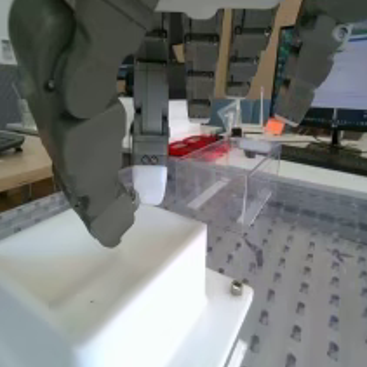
Depth check: which is nearer the camera, the spot at pixel (233, 209) or the white container at (197, 249)? Answer in JSON.
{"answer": "white container at (197, 249)"}
If I'm looking through this camera, how far away is the spot at pixel (334, 336), in centimetres? Answer in JSON.
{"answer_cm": 17.4}
Which is at less depth: the spot at pixel (21, 296) or the spot at pixel (206, 261)? Answer in JSON.
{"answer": "spot at pixel (21, 296)"}
Give me the range from the camera to the spot at pixel (253, 100). Report lengths in centimetres. Answer in JSON.
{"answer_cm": 269.8}
Farther one, the spot at pixel (254, 179) or the spot at pixel (315, 364)? Answer in JSON.
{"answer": "spot at pixel (254, 179)"}
